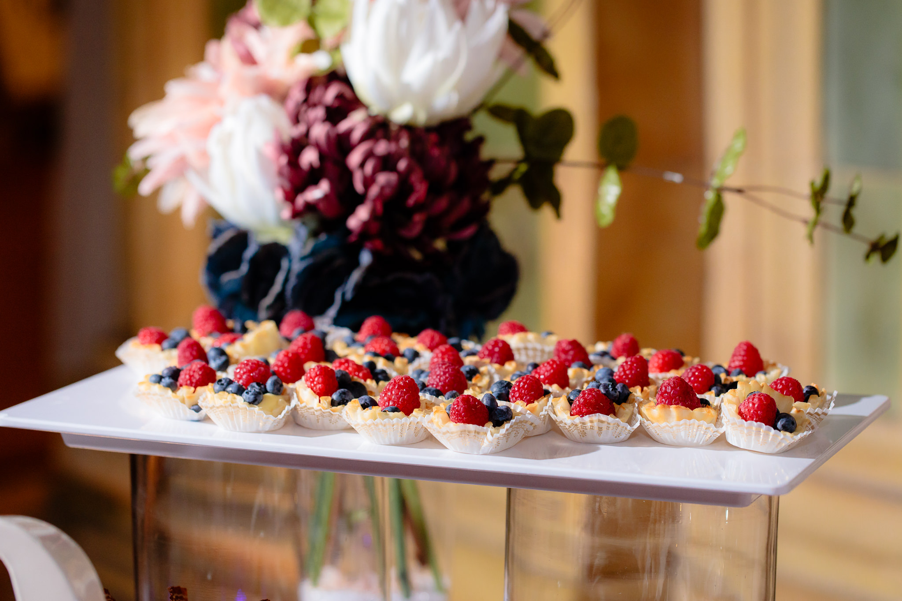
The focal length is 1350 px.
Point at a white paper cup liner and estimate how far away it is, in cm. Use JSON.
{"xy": [481, 434], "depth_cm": 66.7}
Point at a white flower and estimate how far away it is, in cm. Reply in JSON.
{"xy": [247, 167], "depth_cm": 83.6}
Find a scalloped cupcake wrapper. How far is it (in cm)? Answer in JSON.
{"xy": [596, 427], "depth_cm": 68.7}
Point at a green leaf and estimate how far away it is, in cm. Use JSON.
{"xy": [817, 202], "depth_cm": 77.7}
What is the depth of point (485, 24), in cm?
80.1
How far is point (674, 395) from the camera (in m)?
0.700
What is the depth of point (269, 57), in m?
0.863
